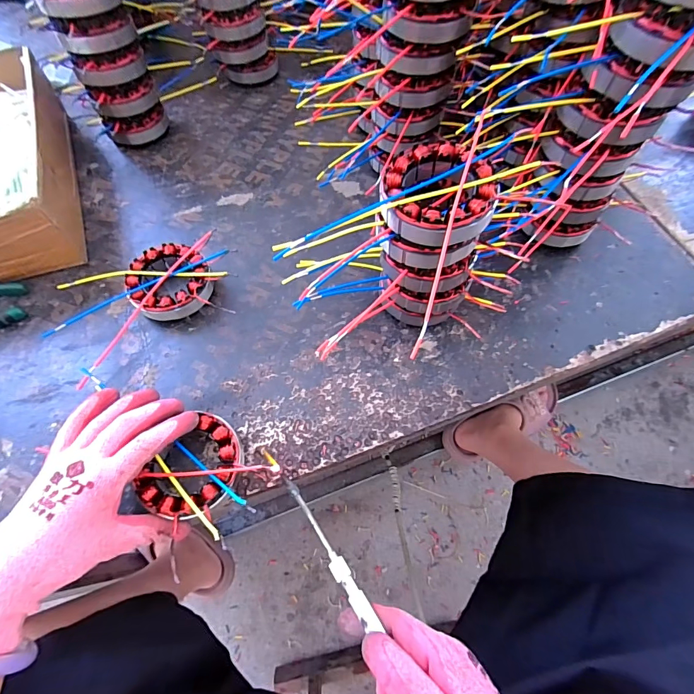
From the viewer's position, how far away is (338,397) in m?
0.376

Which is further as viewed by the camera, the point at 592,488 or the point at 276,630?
the point at 276,630

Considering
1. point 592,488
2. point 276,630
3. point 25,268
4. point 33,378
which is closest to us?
point 33,378

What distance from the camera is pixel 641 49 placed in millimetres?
282

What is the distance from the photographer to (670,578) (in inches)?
14.48

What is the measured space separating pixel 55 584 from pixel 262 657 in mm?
666

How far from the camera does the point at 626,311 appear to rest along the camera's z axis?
0.414 m

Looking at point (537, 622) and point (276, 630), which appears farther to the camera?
point (276, 630)

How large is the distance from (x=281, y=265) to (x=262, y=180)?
0.151m

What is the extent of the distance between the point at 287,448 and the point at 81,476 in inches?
6.19

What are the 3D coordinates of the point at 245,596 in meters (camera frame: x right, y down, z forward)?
(-0.208, 0.509, 0.778)

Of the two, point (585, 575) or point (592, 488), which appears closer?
point (585, 575)

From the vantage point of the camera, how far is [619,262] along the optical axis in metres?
0.446

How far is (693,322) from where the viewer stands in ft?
1.379

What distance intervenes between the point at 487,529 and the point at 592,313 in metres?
0.583

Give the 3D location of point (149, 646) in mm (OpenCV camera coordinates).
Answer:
(-196, 297, 378)

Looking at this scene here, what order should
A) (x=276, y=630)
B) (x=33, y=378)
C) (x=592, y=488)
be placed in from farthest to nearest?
(x=276, y=630) → (x=592, y=488) → (x=33, y=378)

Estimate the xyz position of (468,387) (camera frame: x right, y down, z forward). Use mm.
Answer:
(121, 40, 380)

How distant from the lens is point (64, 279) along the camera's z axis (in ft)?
1.414

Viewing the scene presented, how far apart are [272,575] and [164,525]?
0.597 m

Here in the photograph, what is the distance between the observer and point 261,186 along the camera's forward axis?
0.509 meters

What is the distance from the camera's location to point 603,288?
16.91 inches

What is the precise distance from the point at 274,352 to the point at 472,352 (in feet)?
0.681
